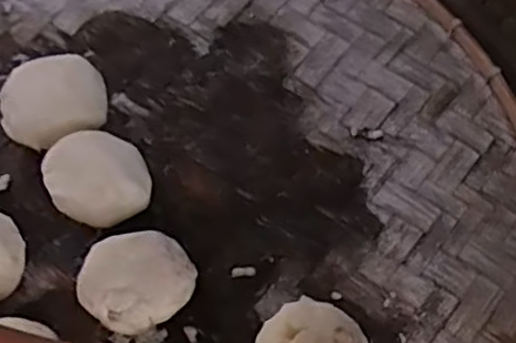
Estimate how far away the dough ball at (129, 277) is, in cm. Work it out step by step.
Endpoints: (75, 285), (196, 284)
True span ≈ 9.1 cm
Apparent span = √((196 - 75)² + (285 - 284)²) = 121 px
Focal length ≈ 700 px
Distance from the camera = focal length × true span / apparent span = 700 × 9.1 / 121 = 52.6 cm
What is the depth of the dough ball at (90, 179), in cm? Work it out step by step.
Endpoints: (41, 179), (152, 179)
True span ≈ 8.8 cm
Apparent span = 152 - 41 = 111 px
Distance from the camera = focal length × true span / apparent span = 700 × 8.8 / 111 = 55.5 cm
